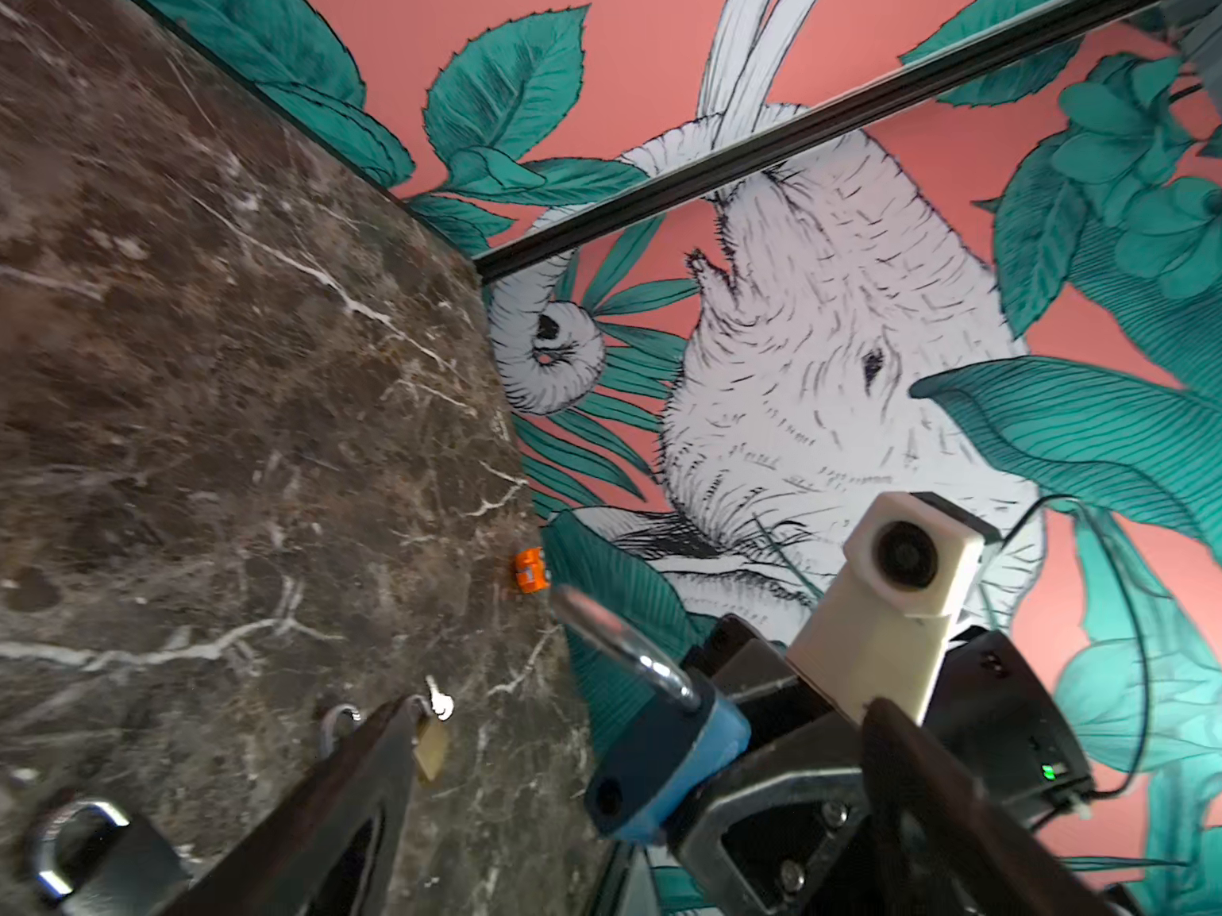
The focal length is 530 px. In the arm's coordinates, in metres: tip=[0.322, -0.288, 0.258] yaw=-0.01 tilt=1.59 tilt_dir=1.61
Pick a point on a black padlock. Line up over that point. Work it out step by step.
Black padlock: pixel (140, 878)
Spot straight below the gripper: left of the picture
Gap right in the picture: about 0.071 m
Gap up in the picture: about 0.059 m
Picture right, in the arm's axes = (cos(yaw), sin(yaw)) = (cos(-0.01), sin(-0.01)) = (1.000, -0.010)
Picture up, in the arm's axes = (-sin(yaw), cos(yaw)) = (0.010, 1.000)
Move = gap right * picture right + gap up * picture up = 0.071 * (1.000, -0.010) + 0.059 * (0.010, 1.000) = (0.072, 0.058) m
Target = tip + move = (0.322, -0.288) + (0.072, 0.058) = (0.394, -0.230) m
Length of the move = sqrt(0.072^2 + 0.058^2) = 0.092 m
Lined up already (within 0.02 m)? 0.092 >= 0.02, so no
